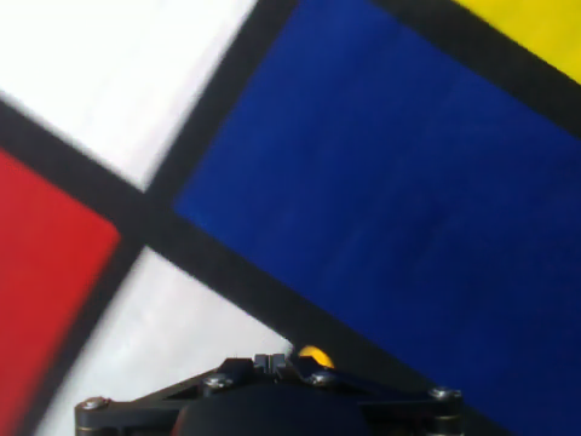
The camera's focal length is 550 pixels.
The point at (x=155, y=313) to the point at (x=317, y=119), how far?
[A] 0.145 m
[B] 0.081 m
A

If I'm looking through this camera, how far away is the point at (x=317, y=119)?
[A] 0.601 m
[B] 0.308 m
B

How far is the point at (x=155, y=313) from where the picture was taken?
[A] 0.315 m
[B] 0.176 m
A

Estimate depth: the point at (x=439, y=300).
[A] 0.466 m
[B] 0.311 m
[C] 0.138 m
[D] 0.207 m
B

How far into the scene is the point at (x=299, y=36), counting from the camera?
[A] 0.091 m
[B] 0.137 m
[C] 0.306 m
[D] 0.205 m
C

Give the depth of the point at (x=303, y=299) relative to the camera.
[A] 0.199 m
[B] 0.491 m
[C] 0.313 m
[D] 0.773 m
C

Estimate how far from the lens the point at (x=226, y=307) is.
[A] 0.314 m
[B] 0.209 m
A

